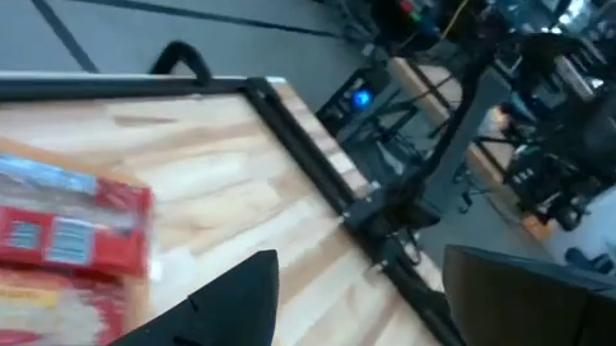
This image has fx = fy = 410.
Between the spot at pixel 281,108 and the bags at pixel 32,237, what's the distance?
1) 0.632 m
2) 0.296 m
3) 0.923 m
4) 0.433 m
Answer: 1) 0.632 m
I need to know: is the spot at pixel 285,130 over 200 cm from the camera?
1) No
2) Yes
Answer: 1) No
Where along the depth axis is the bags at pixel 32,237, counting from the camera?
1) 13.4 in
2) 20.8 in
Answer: 1) 13.4 in
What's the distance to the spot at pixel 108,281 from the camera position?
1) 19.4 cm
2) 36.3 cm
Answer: 2) 36.3 cm
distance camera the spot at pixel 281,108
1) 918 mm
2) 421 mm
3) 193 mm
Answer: 1) 918 mm
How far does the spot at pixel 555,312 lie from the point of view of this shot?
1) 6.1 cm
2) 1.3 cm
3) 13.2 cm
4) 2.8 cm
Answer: 1) 6.1 cm
